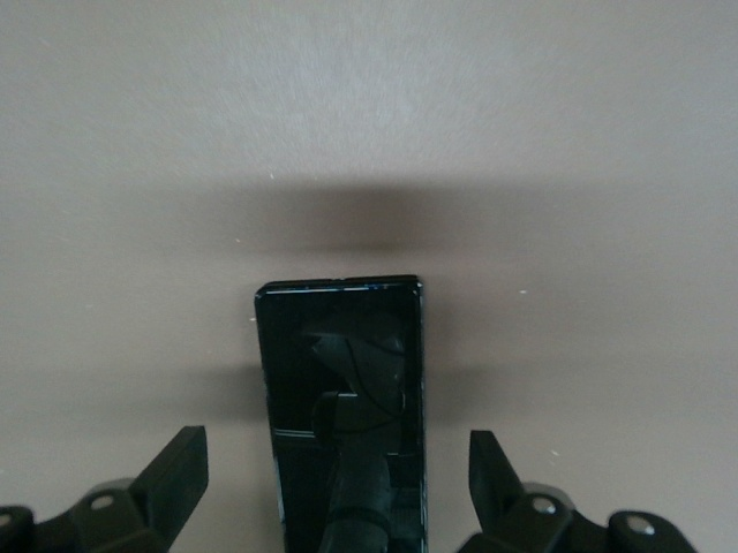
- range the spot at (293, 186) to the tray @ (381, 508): tray not found
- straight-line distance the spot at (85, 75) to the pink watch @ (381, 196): no pink watch in this image
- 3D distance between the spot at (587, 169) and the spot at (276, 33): 134 millimeters
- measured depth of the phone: 197 millimeters
